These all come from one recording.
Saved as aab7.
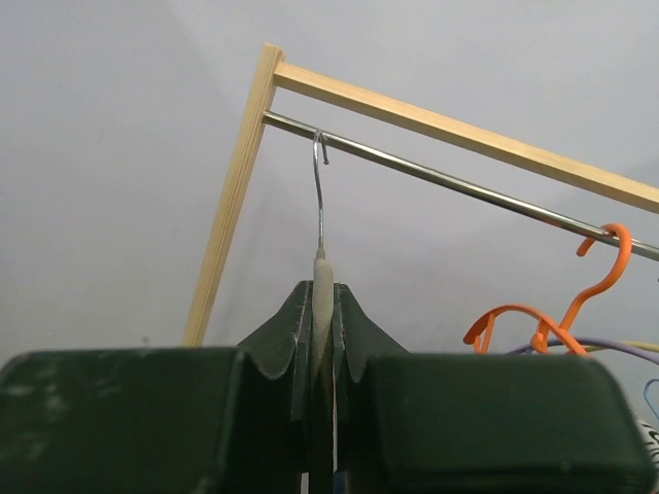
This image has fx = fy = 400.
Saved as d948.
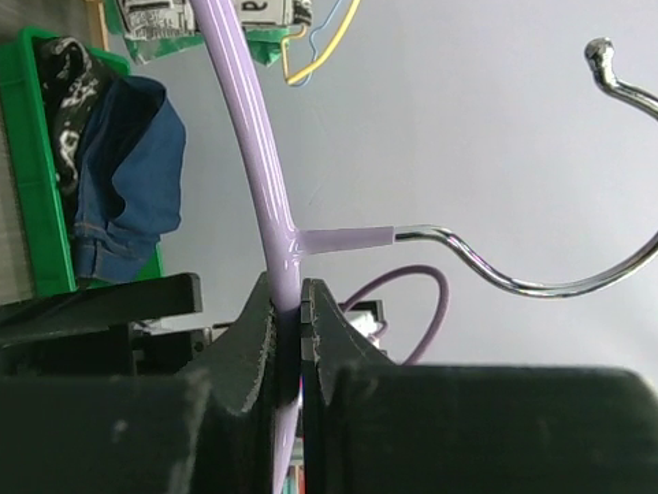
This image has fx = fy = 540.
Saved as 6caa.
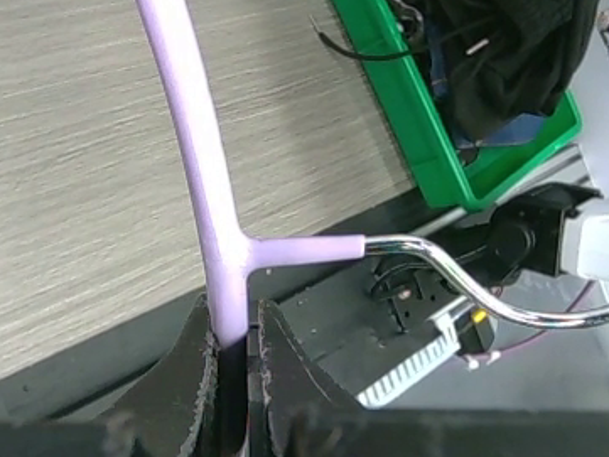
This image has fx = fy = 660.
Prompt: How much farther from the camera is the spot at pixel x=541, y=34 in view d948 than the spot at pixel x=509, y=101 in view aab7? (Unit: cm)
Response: 31.2 cm

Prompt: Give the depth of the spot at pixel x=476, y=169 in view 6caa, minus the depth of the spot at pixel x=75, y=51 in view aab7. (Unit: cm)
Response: 19.1 cm

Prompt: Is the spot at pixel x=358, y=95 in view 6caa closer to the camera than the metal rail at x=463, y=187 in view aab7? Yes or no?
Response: no

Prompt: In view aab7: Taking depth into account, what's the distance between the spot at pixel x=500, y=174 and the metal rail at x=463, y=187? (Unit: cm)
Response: 27.5 cm

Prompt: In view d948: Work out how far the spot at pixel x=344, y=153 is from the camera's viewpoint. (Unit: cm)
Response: 90.2 cm

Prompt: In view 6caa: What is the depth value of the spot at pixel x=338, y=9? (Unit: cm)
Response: 64.5 cm

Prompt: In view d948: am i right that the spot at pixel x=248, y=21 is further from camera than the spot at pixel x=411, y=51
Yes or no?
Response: no

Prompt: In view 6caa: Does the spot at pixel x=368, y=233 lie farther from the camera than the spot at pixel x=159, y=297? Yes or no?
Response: yes

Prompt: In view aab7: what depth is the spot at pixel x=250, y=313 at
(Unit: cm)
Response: 57.4 cm

